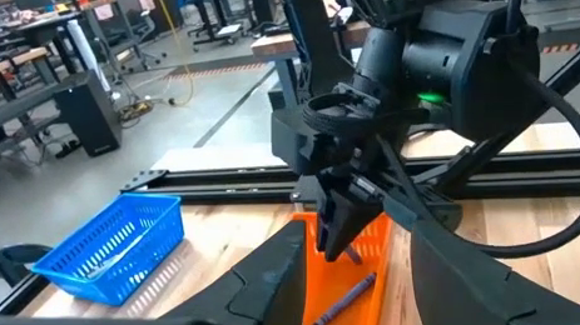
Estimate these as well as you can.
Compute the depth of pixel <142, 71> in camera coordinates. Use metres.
5.31m.
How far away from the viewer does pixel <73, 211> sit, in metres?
2.66m.
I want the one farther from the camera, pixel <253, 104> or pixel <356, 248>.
Pixel <253, 104>.
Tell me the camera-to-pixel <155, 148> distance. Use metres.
3.22m.
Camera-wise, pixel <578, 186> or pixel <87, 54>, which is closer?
Pixel <578, 186>.
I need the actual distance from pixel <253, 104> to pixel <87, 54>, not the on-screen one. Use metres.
2.02m.
